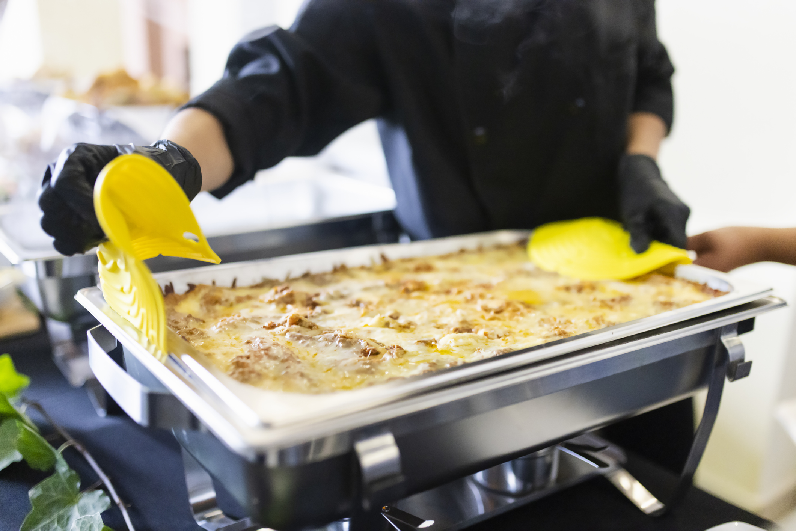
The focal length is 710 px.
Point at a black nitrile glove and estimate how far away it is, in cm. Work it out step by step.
Location: (80, 181)
Edges: (42, 216), (187, 150)
Span in the image = √((187 - 42)² + (216 - 150)²) = 159 px
Physical span ≈ 14.0 cm
Distance from the camera = focal length × physical span / span in the image = 710 × 14.0 / 159 = 62.5 cm
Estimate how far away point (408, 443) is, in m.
0.57
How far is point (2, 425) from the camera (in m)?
0.77
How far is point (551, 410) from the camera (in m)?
0.65
